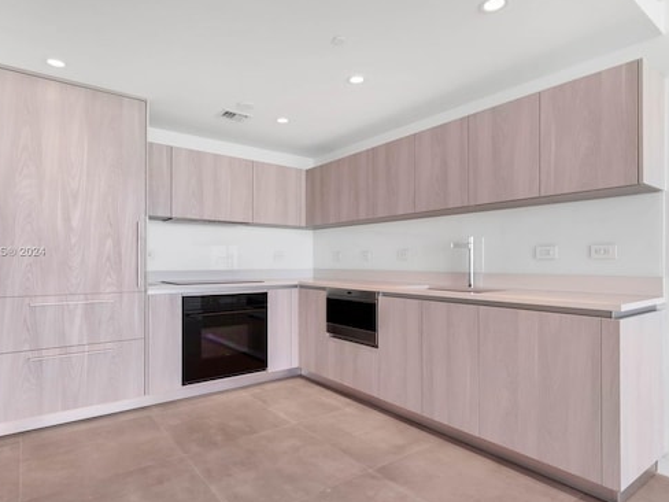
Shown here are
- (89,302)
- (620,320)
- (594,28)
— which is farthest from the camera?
(89,302)

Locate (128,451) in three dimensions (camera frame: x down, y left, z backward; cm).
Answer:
(117, 121, -222)

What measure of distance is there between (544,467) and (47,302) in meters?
3.08

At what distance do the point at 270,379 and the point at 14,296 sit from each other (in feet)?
6.95

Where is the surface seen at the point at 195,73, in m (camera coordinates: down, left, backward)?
(-1.16, 0.91, -2.52)

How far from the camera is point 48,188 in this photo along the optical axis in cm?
248

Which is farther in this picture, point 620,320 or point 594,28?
point 594,28

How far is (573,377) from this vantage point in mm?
1927

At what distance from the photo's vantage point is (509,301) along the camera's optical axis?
2.15m

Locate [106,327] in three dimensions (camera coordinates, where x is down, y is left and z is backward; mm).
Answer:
(537, 1615, -2680)

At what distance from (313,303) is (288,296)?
0.26 meters

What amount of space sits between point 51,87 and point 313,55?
5.77 feet

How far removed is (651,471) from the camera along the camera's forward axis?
2.18m

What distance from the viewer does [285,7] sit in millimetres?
1872

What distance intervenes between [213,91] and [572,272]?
105 inches

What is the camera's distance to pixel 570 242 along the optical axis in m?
2.53

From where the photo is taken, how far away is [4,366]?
2.32 meters

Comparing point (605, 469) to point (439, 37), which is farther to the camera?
point (439, 37)

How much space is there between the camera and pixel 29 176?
2.42 m

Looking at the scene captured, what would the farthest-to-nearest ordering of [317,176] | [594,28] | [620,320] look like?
[317,176]
[594,28]
[620,320]

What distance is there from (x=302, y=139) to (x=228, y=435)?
2.79 metres

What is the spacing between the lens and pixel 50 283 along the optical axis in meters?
2.47
